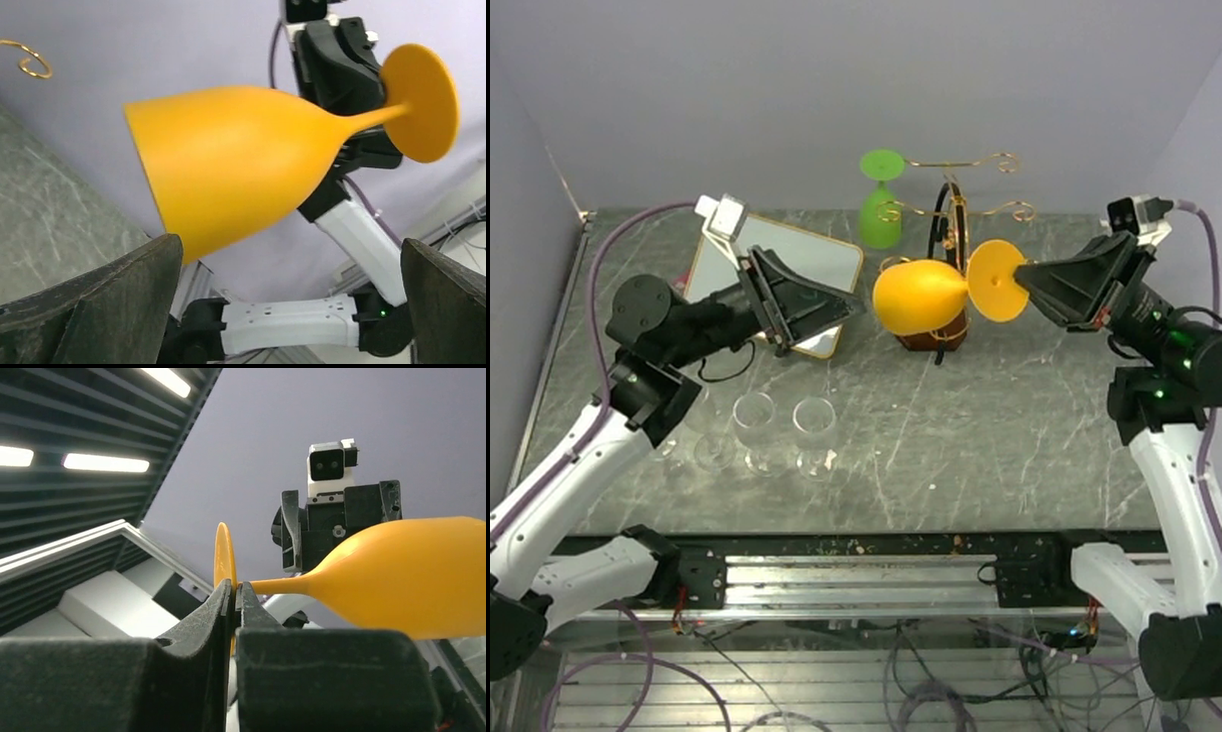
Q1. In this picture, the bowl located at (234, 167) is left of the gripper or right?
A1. left

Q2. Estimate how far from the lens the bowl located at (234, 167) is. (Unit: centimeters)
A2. 16.5

